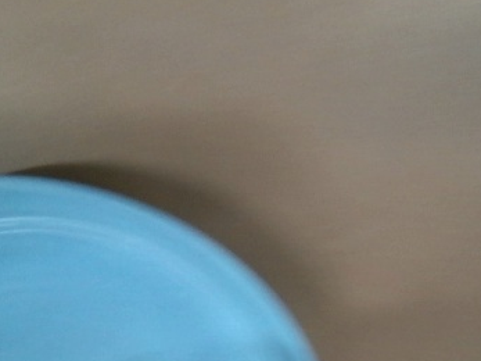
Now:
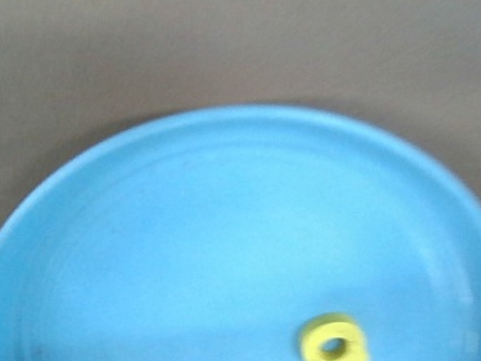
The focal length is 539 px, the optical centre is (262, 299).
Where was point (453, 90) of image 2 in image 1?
[218, 150]
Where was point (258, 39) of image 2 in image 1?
[5, 114]
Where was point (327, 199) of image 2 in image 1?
[105, 265]
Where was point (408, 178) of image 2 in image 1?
[175, 240]
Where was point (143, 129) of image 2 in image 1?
out of view
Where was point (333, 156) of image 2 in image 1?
[96, 222]
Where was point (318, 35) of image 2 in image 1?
[64, 106]
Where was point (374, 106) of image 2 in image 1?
[139, 170]
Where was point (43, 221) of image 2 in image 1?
out of view
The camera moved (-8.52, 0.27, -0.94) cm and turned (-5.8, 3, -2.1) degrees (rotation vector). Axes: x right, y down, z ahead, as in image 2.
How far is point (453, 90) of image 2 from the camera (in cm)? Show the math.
Same point in image 1: (218, 150)
Lens distortion: small
Without the rotation = (218, 150) rotated by (5.8, -3, 2.1) degrees = (194, 86)
Shift in x = 194 - 453 = -259 px
Pixels from centre = 194 - 262 = -68 px
Depth = (focal length · move right - pixels from centre · move ahead) / shift = (539 · (-8.52) - (-68) · (-0.94)) / (-259) = (-4592.28 - 63.92) / (-259) = -4656.2 / (-259) = 18.0 cm
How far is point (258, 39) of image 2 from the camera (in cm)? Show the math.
Same point in image 1: (5, 114)
Lens distortion: small
Without the rotation = (5, 114) rotated by (5.8, -3, 2.1) degrees = (-34, 34)
Shift in x = -34 - 258 = -292 px
Pixels from centre = -34 - 262 = -296 px
Depth = (focal length · move right - pixels from centre · move ahead) / shift = (539 · (-8.52) - (-296) · (-0.94)) / (-292) = (-4592.28 - 278.24) / (-292) = -4870.52 / (-292) = 16.7 cm
